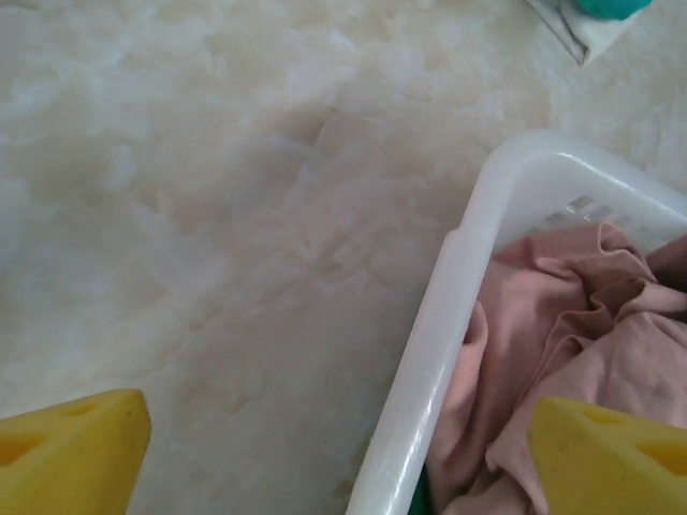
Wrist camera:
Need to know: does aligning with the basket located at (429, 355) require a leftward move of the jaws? nope
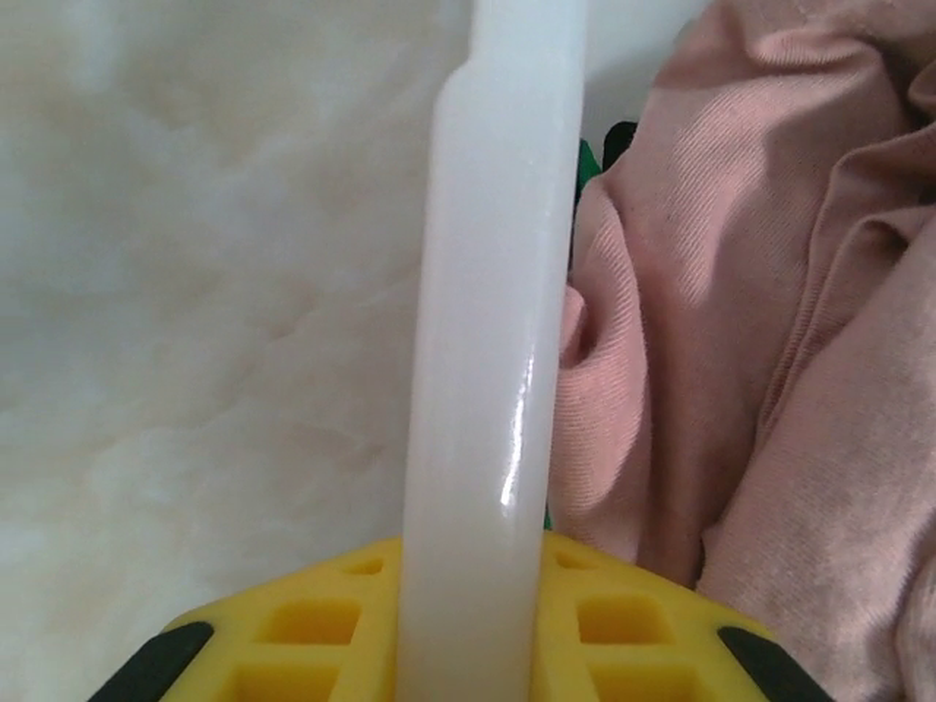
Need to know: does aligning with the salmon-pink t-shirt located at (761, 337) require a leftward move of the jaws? nope
